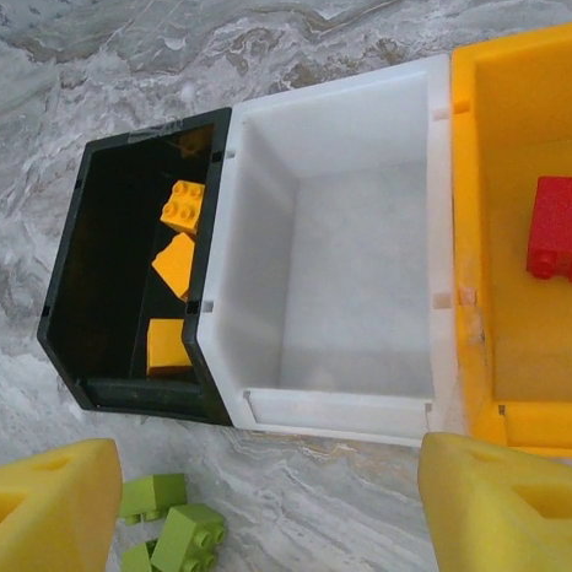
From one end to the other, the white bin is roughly 182 mm.
